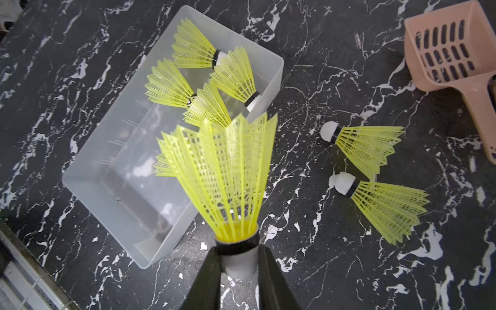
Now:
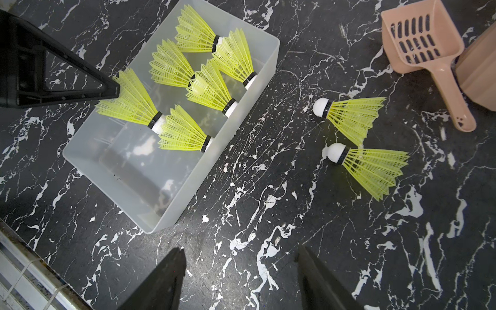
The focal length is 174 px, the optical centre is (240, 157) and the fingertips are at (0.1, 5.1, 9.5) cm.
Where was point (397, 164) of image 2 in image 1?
[413, 209]
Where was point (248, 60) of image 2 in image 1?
[249, 80]
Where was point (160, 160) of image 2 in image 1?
[160, 182]
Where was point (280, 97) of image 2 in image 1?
[285, 118]
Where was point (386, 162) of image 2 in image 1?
[401, 205]
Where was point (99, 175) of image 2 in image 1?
[99, 196]
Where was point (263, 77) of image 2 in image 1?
[266, 98]
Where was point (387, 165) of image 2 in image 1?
[402, 209]
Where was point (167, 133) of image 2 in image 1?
[162, 163]
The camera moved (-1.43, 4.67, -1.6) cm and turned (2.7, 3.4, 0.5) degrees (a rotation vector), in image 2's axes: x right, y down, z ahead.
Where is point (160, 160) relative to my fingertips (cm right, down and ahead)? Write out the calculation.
Same point in image 1: (160, 182)
Lens distortion: small
Corrected for the turn = (160, 182) rotated by (-2.7, -3.4, -0.5) degrees = (147, 192)
Disparity in y = 192 − 160 = 32 px
Pixels from centre = 192 − 157 = 35 px
Depth = (focal length × move down − pixels from centre × move ahead) ÷ disparity = (174 × 4.67 − 35 × (-1.6)) ÷ 32 = (812.58 − (-56)) ÷ 32 = 868.58 ÷ 32 = 27.1 cm
Right of the camera = (x − centre x) × depth ÷ focal length = (160 − 240) × 27.1 ÷ 174 = -12.5 cm
Down from the camera = (y − centre y) × depth ÷ focal length = (160 − 157) × 27.1 ÷ 174 = 0.5 cm
Offset = (right, down, depth) − fingertips = (-12.5, 0.5, 27.1) − (0.1, 5.1, 9.5) = (-12.6, -4.6, 17.6) cm
Between the fingers? no
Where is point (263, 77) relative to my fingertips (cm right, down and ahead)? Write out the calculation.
Same point in image 1: (266, 98)
Lens distortion: small
Corrected for the turn = (266, 98) rotated by (-2.7, -3.4, -0.5) degrees = (255, 107)
Disparity in y = 107 − 77 = 30 px
Pixels from centre = 107 − 157 = -50 px
Depth = (focal length × move down − pixels from centre × move ahead) ÷ disparity = (174 × 4.67 − (-50) × (-1.6)) ÷ 30 = (812.58 − 80) ÷ 30 = 732.58 ÷ 30 = 24.4 cm
Right of the camera ≈ 3.2 cm
Down from the camera ≈ -10.4 cm
Offset = (right, down, depth) − fingertips = (3.2, -10.4, 24.4) − (0.1, 5.1, 9.5) = (3.1, -15.5, 14.9) cm
Between the fingers? no
